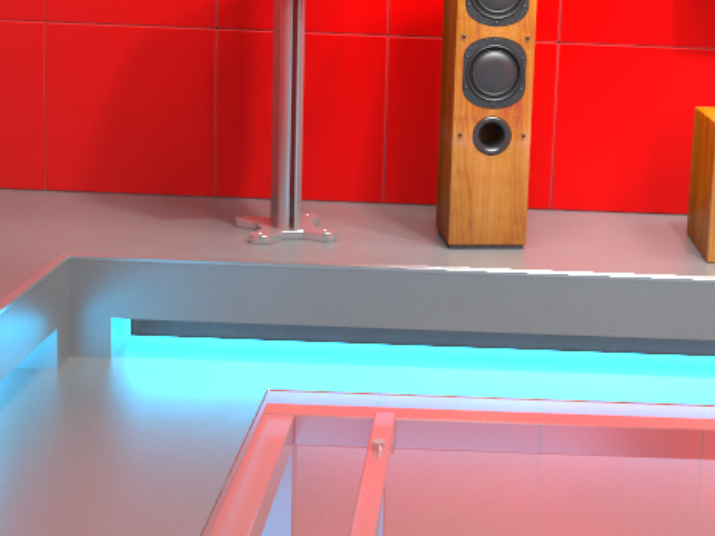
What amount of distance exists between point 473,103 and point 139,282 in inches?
37.0

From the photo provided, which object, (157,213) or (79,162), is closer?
(157,213)

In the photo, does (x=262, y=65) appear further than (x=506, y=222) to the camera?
Yes

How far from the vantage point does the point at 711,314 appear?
3.27 metres

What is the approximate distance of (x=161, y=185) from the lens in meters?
4.12

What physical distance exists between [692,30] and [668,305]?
1.02 meters

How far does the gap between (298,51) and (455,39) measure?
41cm

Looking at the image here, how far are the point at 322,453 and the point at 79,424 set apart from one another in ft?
6.89

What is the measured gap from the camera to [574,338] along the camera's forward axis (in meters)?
3.52

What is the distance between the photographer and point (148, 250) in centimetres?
345

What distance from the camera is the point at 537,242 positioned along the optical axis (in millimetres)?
3614

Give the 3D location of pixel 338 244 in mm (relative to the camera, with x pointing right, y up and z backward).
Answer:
(-48, 63, -3552)

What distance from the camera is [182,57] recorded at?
4.03 metres

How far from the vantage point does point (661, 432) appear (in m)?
1.01

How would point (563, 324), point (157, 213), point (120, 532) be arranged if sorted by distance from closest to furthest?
1. point (120, 532)
2. point (563, 324)
3. point (157, 213)

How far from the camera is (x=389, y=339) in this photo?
3562mm

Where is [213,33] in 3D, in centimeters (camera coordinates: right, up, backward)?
(-42, 69, -400)

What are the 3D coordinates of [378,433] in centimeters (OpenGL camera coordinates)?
(2, -12, -101)

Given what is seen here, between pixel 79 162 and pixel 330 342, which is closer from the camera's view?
pixel 330 342

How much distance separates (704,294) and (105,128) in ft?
6.07

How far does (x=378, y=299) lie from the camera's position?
3.33 m

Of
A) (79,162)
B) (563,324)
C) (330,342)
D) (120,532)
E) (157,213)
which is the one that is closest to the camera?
(120,532)

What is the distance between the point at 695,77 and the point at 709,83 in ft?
0.15
